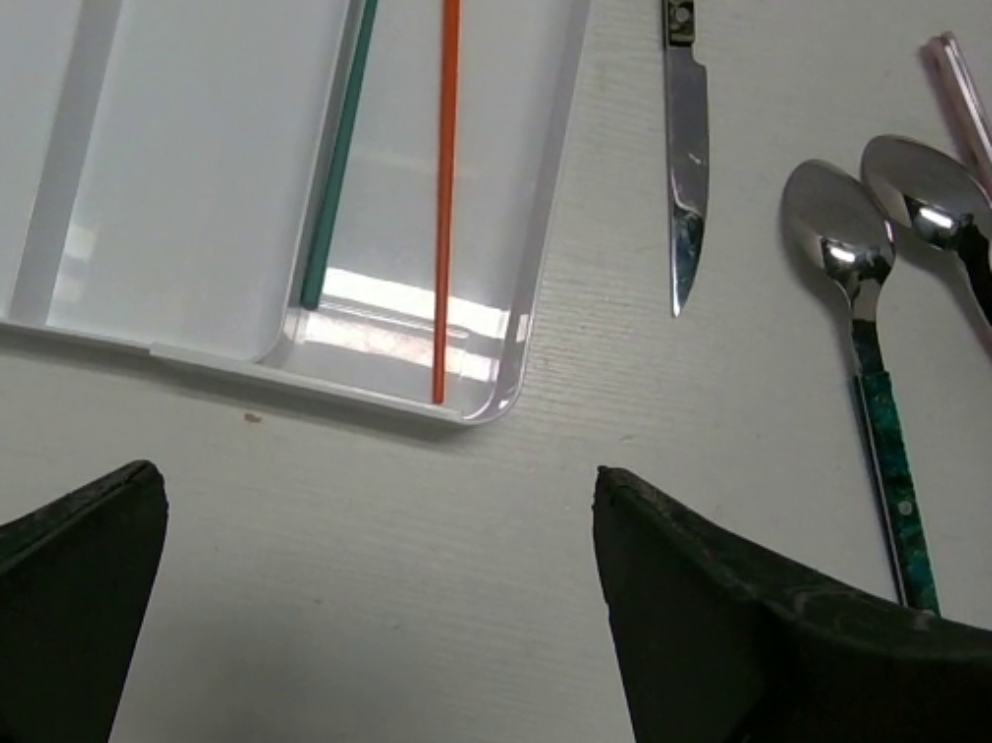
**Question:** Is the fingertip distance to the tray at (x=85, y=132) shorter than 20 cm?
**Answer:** no

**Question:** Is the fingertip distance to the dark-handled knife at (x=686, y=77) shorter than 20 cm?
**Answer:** no

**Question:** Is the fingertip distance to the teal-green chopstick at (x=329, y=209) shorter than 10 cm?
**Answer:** no

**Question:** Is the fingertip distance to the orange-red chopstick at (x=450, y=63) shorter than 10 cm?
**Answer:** no

